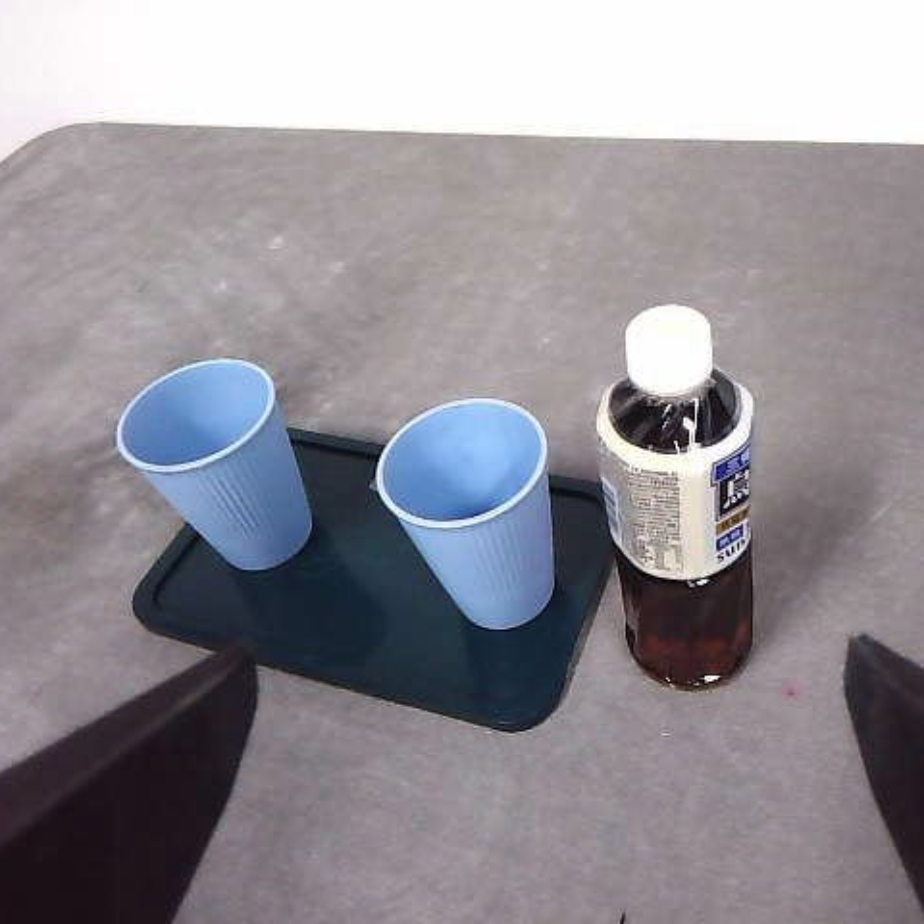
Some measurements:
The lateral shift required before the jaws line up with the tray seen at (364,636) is 0.102 m to the left.
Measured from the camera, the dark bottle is 0.328 m away.
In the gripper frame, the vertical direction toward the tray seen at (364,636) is down.
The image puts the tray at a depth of 0.474 m.
